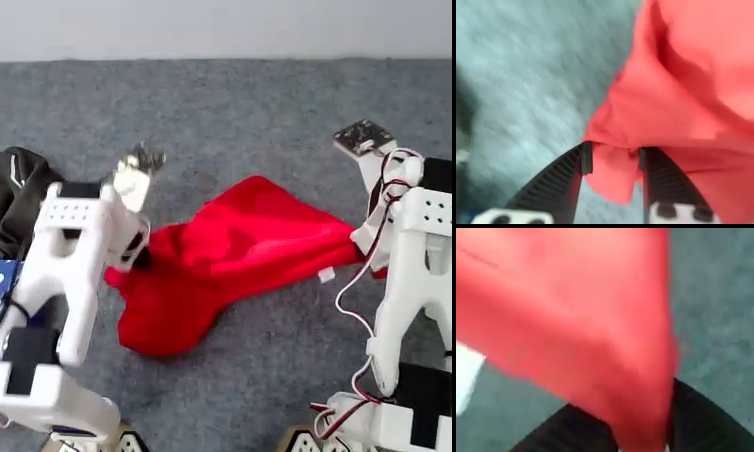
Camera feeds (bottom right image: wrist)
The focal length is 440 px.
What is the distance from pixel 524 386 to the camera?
24.1 centimetres

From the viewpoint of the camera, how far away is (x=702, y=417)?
113mm

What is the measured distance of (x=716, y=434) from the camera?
0.104 metres

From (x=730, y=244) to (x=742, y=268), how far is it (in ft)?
0.044

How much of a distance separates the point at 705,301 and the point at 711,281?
1.1cm

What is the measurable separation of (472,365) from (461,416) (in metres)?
0.032

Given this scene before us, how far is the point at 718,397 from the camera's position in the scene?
231 mm

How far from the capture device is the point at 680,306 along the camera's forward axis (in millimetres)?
212

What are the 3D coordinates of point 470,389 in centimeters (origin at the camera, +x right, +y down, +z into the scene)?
(-6.8, 2.5, 24.4)

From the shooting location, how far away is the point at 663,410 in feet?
0.409

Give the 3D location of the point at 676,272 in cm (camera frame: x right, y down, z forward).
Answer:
(3.3, -3.2, 20.5)

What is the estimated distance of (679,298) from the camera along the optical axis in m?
0.211

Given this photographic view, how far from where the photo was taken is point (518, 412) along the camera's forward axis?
0.813 ft

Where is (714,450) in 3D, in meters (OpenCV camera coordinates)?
(0.025, 0.025, 0.100)

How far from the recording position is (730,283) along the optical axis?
204mm

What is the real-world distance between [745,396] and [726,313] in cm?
5.0

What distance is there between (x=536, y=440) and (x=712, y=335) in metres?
0.132
